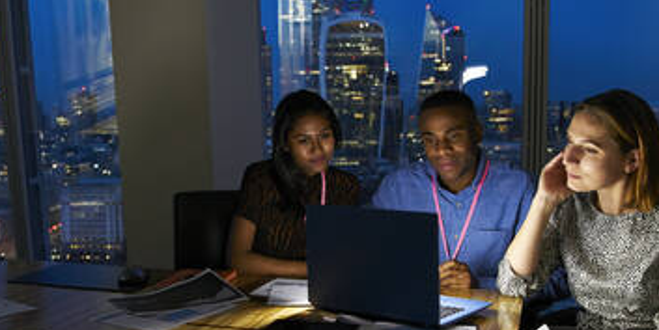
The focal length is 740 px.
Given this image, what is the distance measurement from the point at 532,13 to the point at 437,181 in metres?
1.16

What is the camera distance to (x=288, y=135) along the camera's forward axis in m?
2.55

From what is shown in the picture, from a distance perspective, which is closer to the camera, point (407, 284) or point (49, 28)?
point (407, 284)

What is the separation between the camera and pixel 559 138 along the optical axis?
3381 millimetres

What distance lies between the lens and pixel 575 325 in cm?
232

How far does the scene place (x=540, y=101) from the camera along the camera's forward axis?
3340 millimetres

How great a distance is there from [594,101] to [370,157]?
5.72 feet

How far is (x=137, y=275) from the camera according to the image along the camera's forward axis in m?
2.11

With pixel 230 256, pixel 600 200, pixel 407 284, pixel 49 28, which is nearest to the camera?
pixel 407 284

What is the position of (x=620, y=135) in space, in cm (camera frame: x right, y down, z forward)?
(71, -8, 195)

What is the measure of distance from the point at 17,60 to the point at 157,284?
2.75 meters

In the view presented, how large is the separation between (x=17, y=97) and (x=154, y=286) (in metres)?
2.71

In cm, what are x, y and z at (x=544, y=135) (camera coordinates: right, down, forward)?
(92, -13, 337)

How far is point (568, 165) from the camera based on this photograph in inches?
77.9

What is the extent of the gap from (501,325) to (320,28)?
7.09 ft

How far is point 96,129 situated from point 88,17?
25.8 inches

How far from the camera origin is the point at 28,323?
5.72 feet

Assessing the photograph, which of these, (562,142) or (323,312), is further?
(562,142)

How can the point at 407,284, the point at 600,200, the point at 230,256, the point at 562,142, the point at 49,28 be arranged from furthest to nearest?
the point at 49,28
the point at 562,142
the point at 230,256
the point at 600,200
the point at 407,284

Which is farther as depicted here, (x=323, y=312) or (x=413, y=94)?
(x=413, y=94)

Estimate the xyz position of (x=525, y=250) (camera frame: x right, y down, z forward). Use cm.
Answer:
(50, 22, 203)

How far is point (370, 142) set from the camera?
3.66 meters

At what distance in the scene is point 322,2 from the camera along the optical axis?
3596 mm
